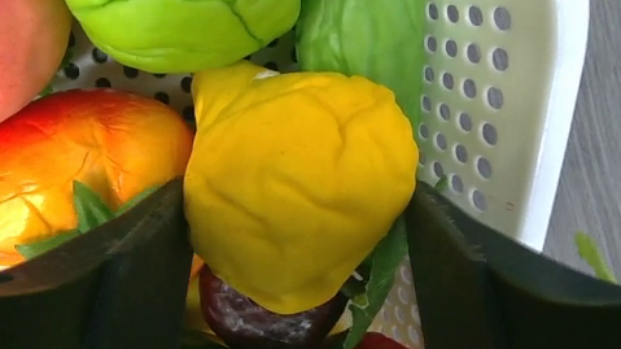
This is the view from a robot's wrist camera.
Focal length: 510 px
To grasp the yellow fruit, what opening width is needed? 5.6cm
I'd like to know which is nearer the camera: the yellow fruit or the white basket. the yellow fruit
